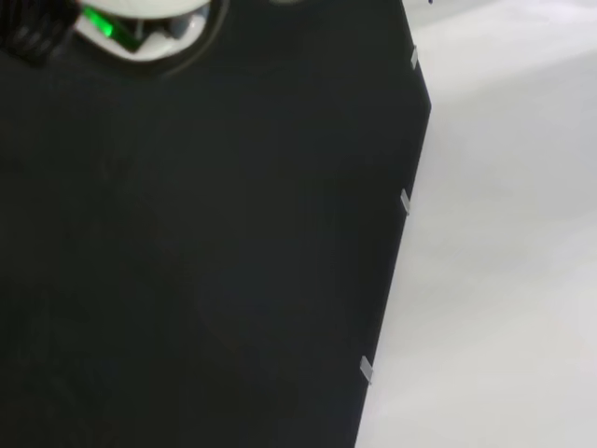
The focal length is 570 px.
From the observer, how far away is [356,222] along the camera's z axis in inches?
29.19

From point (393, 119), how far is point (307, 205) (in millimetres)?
318

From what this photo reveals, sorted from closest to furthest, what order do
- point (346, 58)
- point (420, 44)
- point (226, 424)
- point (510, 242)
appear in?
point (226, 424), point (346, 58), point (510, 242), point (420, 44)

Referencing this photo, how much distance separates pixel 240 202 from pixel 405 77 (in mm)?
523

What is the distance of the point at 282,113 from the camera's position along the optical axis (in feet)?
1.91

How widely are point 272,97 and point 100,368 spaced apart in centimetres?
31.2

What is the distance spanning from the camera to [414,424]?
2.288 ft

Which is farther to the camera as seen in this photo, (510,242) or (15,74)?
(510,242)

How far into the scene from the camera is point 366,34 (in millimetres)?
787

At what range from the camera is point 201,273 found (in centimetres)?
46.3

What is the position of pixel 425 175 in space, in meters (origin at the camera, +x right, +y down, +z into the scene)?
(0.204, -0.080, 0.935)

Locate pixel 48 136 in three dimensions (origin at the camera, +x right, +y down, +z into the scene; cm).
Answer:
(-15.1, -5.3, 34.2)

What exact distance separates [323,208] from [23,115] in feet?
1.24

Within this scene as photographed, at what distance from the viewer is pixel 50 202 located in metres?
0.34

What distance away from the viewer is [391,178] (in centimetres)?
85.8

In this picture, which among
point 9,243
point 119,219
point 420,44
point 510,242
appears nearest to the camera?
point 9,243

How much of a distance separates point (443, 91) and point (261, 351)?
68.5cm

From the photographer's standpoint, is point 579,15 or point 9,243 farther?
point 579,15

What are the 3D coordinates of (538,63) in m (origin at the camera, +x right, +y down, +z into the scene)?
(0.403, -0.275, 0.977)

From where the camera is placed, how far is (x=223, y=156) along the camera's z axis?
493 millimetres

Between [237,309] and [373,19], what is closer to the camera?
[237,309]

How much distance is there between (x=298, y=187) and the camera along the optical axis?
608 millimetres

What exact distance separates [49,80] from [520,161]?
2.331 ft
